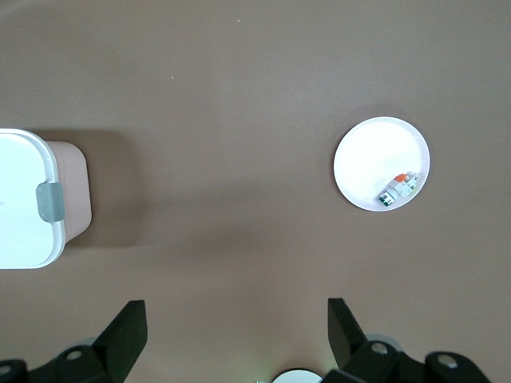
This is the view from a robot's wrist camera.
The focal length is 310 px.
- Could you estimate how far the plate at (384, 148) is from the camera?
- approx. 0.607 m
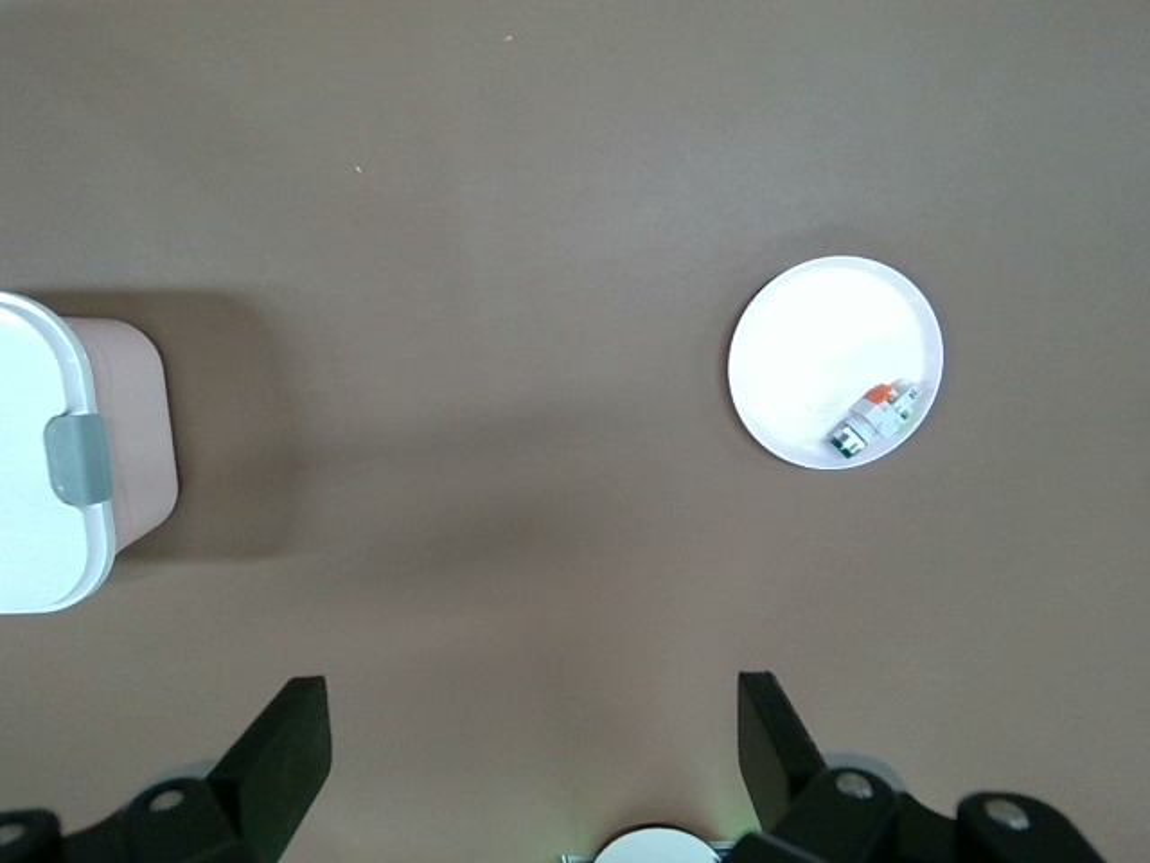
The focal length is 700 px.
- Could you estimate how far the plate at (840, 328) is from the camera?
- approx. 0.606 m
